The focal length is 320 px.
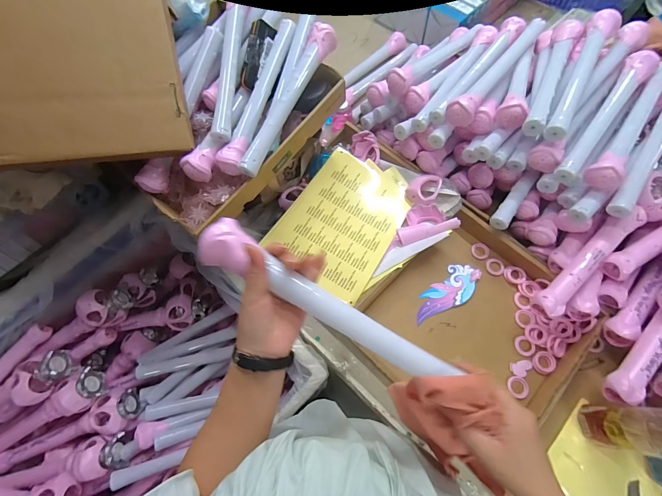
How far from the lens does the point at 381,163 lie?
29.40 inches

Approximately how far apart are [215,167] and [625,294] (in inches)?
30.02

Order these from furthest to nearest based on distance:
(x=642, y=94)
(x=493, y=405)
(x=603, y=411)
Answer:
1. (x=642, y=94)
2. (x=603, y=411)
3. (x=493, y=405)

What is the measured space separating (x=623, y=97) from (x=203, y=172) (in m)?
0.770

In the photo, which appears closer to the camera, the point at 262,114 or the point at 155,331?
the point at 262,114

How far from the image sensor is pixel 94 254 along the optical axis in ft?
2.507

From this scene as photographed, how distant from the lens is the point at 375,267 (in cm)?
65.1

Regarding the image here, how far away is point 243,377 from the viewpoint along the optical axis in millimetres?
324

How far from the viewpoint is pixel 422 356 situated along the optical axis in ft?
1.084

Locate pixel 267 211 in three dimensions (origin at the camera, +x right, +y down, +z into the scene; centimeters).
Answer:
(-14.4, -8.3, 72.3)

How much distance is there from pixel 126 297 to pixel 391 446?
0.748 meters

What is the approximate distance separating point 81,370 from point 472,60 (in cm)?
114.3

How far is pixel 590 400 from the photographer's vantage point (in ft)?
1.914

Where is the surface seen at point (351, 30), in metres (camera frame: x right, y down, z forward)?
(0.064, -0.675, 0.993)

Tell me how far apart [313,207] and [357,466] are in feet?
1.661

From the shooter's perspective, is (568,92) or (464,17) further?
(464,17)

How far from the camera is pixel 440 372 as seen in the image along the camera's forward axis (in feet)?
1.065

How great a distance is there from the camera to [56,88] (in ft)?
1.605

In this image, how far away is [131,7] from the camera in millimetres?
493

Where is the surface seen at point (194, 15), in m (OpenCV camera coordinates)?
(-0.263, -0.449, 0.617)

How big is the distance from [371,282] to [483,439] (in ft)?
1.161

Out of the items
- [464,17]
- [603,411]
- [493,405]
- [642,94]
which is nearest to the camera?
[493,405]

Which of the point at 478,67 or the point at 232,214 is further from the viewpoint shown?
the point at 478,67
